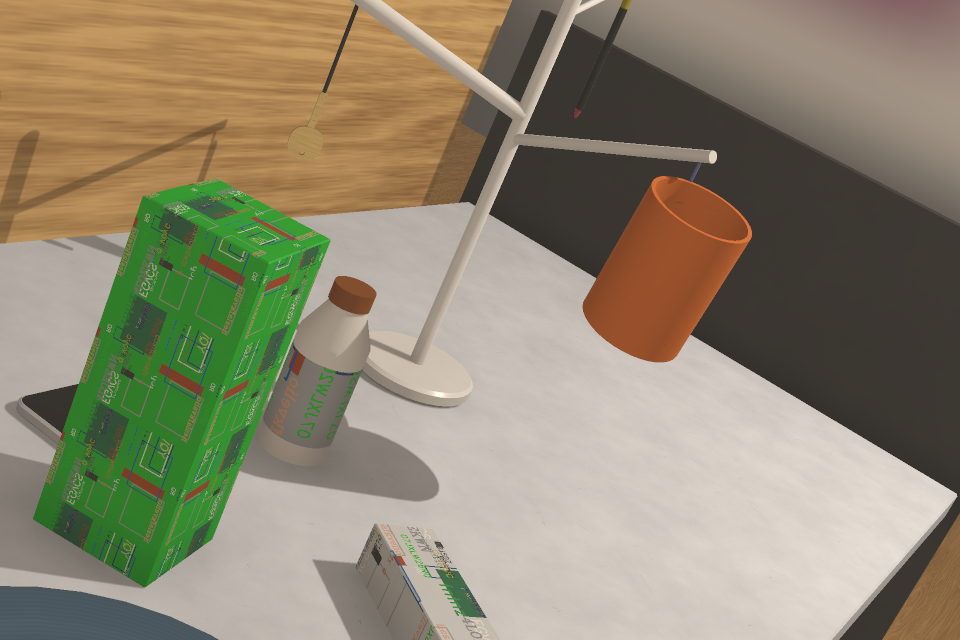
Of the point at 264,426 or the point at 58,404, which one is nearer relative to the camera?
the point at 58,404

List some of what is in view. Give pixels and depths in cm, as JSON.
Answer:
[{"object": "box", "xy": [178, 375], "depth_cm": 73.4}, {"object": "bottle", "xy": [319, 376], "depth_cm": 93.6}]

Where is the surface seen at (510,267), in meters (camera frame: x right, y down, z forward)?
(0.034, -0.058, 1.548)

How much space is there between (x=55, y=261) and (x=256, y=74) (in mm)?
334

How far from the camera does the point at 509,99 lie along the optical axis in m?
1.08

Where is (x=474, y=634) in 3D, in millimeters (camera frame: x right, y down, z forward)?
(-3, 179, 795)

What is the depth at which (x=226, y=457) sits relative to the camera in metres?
0.79

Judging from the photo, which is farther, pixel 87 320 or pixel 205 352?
pixel 87 320

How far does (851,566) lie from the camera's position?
1186mm

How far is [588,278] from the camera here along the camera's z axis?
162.9cm

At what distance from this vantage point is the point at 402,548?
848 millimetres

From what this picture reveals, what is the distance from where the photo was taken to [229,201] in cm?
75.9

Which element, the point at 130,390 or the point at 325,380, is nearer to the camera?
the point at 130,390

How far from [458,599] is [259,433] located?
22.1 centimetres

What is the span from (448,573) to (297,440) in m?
0.17

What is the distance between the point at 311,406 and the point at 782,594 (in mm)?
406

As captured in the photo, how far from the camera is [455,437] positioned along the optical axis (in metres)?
1.10

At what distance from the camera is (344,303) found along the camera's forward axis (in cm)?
92.9
